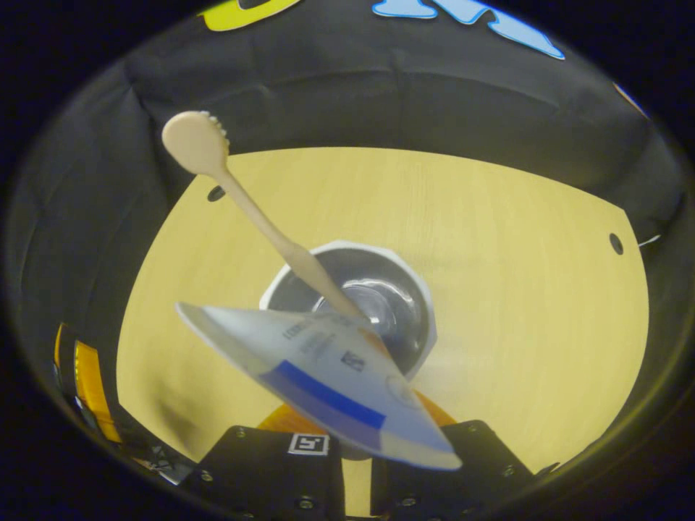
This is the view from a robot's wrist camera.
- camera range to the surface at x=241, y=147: 54.1 centimeters.
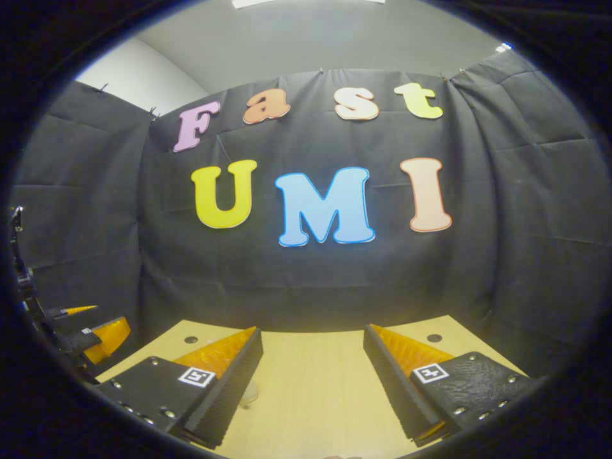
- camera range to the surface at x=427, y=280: 65.8 centimeters.
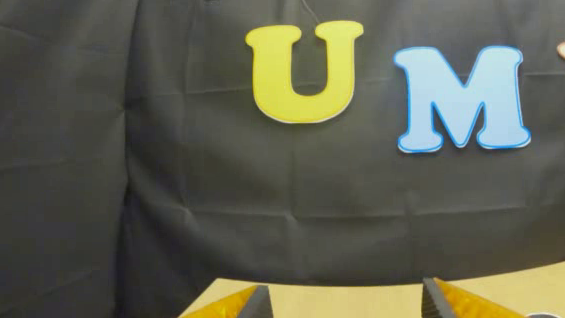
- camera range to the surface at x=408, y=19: 97.5 centimeters.
